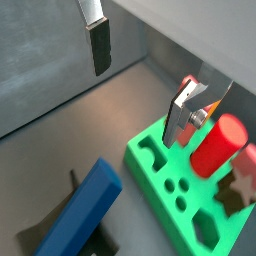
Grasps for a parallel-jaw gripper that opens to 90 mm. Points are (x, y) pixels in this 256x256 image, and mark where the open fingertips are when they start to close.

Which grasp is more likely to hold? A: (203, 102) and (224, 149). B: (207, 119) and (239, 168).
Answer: B

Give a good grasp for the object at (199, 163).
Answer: [[206, 124], [237, 162]]

